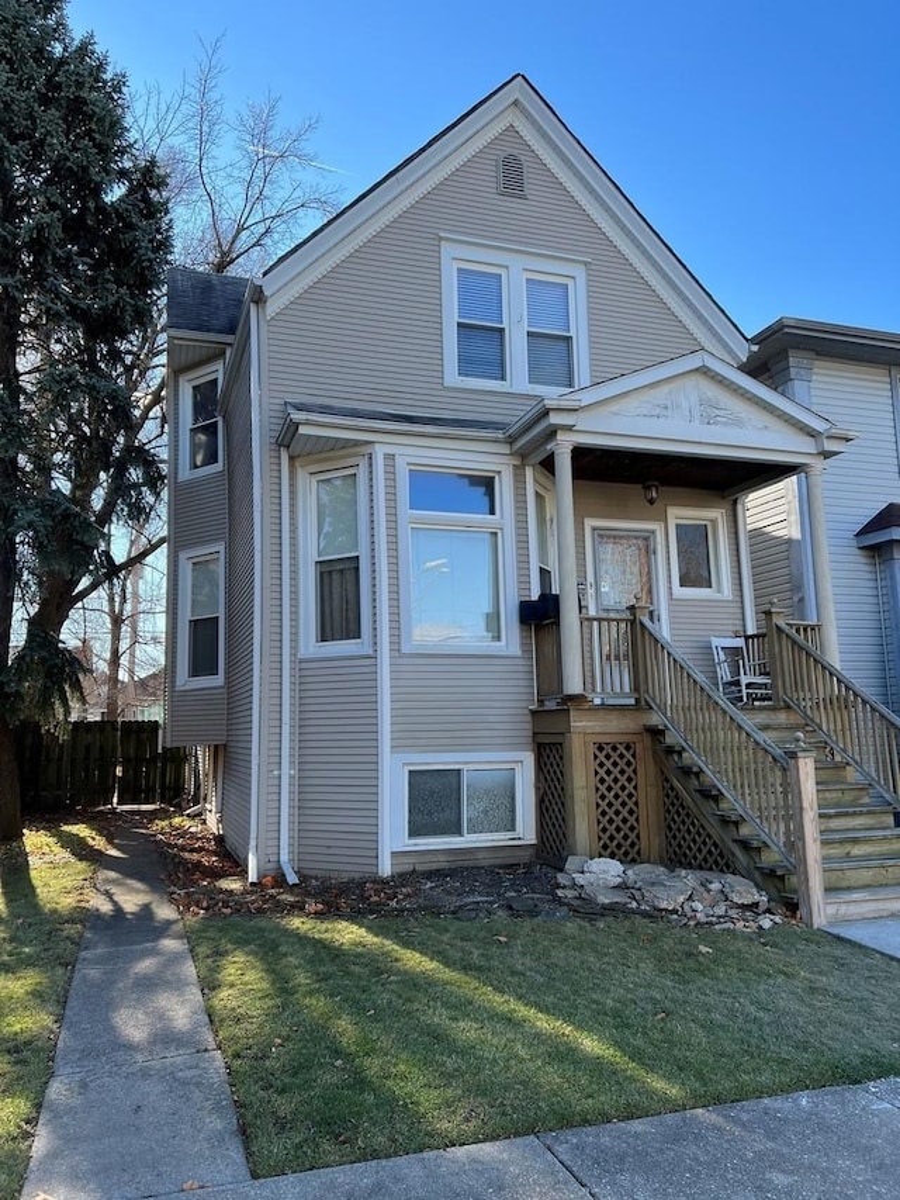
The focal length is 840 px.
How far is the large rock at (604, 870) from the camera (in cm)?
743.8
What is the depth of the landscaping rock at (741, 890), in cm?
675.0
